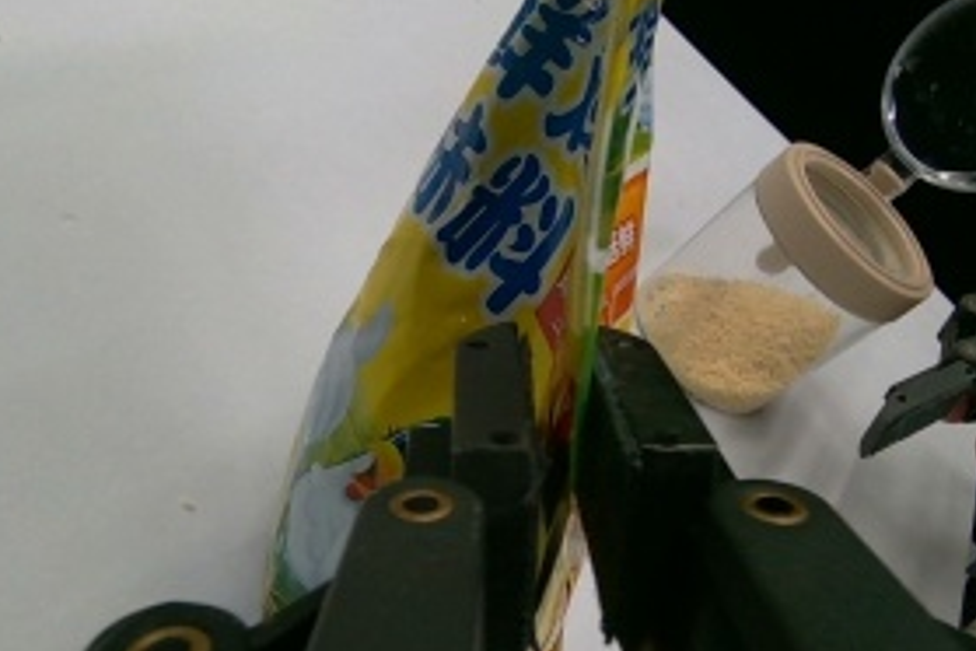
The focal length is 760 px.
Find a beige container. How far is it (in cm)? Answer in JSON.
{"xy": [799, 271], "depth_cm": 28.2}
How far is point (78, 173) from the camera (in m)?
0.23
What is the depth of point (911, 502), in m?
0.39
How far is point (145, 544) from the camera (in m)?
0.18
